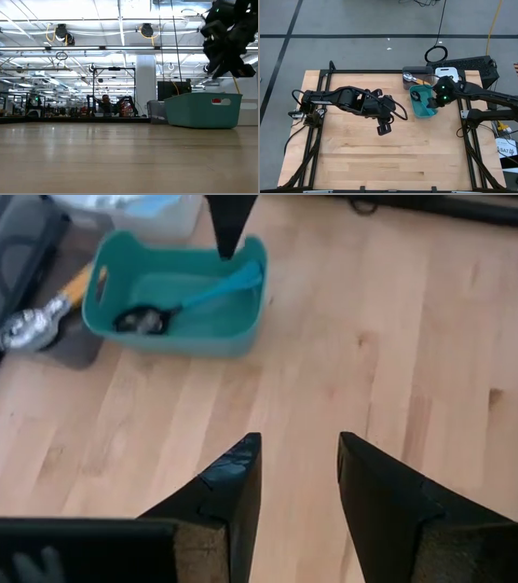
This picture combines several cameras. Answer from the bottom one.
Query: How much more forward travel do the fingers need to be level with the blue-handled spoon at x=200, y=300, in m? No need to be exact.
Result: Still 0.37 metres.
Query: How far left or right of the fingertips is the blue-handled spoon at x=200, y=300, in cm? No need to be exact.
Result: It's 10 centimetres to the left.
